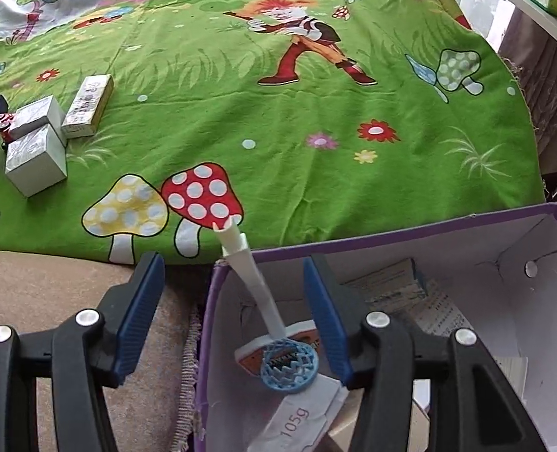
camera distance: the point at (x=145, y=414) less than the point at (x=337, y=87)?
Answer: Yes.
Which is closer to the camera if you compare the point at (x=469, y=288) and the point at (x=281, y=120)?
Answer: The point at (x=281, y=120).
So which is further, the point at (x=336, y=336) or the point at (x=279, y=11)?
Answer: The point at (x=279, y=11).
